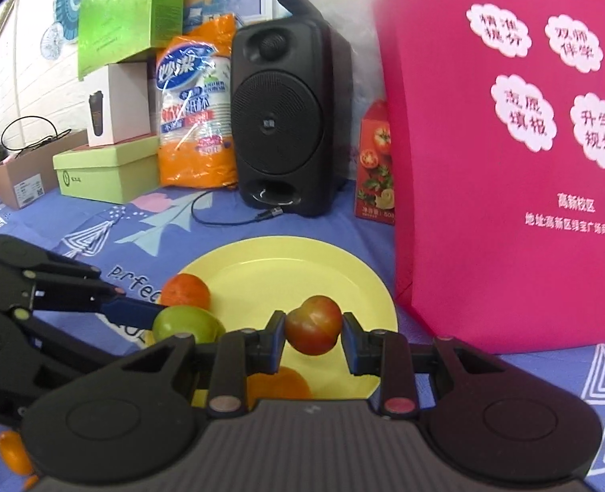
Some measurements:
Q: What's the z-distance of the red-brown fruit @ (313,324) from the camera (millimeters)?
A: Approximately 125 mm
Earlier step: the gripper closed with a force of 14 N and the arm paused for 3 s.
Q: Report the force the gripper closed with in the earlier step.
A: The gripper closed with a force of 14 N.
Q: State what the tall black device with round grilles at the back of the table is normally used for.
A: Playing sound or music
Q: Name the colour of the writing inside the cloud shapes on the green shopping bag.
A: The bag is pink rather than green, and the writing inside its white cloud shapes is pink.
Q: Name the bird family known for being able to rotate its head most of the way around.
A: Owls
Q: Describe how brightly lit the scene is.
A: Bright and evenly lit
